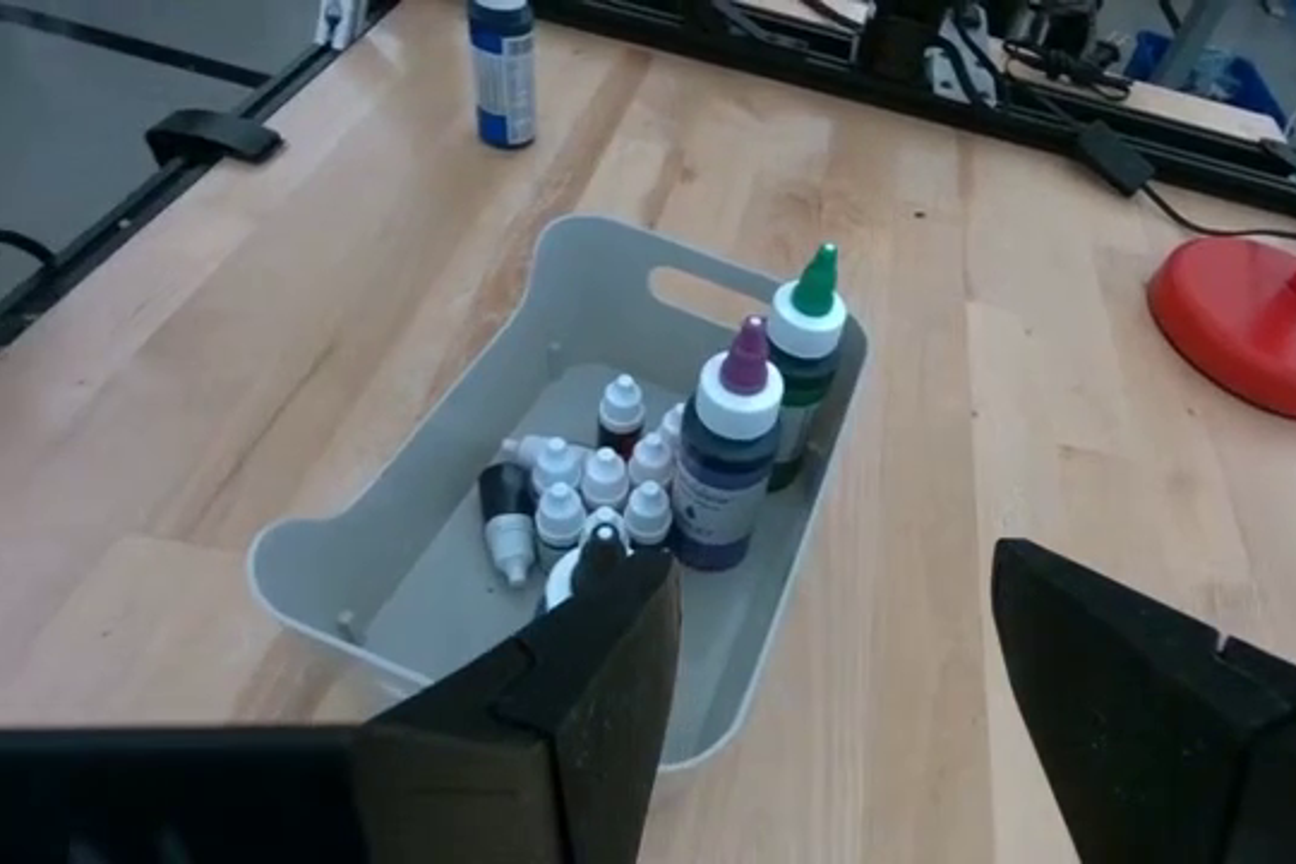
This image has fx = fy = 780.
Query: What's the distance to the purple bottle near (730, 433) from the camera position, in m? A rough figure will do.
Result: I'd estimate 0.25 metres.
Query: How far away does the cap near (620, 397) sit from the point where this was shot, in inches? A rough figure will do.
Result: Its depth is about 12 inches.
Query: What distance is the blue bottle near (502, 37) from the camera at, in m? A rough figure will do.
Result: I'd say 0.41 metres.
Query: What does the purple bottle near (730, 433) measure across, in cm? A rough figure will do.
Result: Approximately 3 centimetres.
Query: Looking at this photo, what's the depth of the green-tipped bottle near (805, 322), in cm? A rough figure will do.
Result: 27 centimetres from the camera.
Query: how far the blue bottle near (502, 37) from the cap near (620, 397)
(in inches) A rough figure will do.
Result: Roughly 9 inches.
